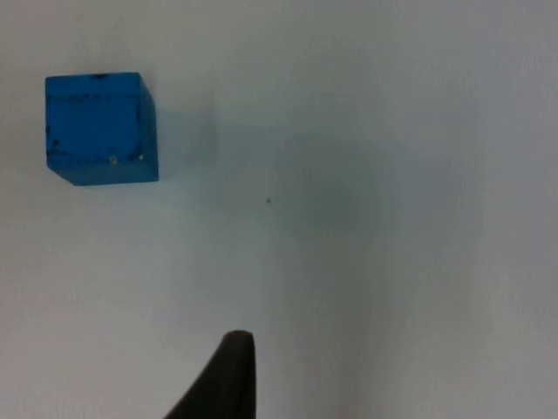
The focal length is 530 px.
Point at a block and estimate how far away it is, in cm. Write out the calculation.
Location: (100, 128)
Edge pixels: (45, 132), (155, 126)
Size in pixels = √((155 - 45)² + (132 - 126)²) = 110 px
Actual size ≈ 6.1 cm
Depth = focal length · actual size / size in pixels = 530 · 6.1 / 110 = 29.4 cm
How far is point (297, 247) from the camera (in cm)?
33.0
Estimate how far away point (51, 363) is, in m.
0.313
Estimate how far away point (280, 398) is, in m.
0.317
